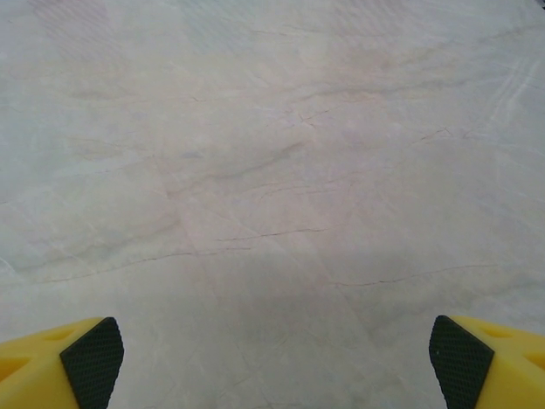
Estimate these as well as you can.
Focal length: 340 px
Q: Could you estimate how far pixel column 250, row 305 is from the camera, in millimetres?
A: About 172 mm.
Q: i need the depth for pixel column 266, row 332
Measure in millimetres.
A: About 164 mm.
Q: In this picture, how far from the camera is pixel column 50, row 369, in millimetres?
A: About 65 mm.
